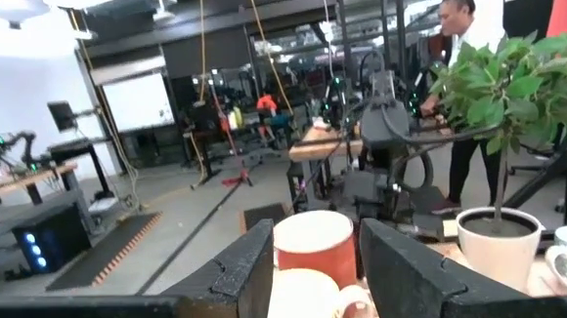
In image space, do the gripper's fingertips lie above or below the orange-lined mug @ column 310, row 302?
The gripper's fingertips appear above the orange-lined mug @ column 310, row 302 in the 2D image.
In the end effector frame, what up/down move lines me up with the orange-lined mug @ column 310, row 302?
You need 0.136 m down.
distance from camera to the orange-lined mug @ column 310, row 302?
That's 0.269 m.
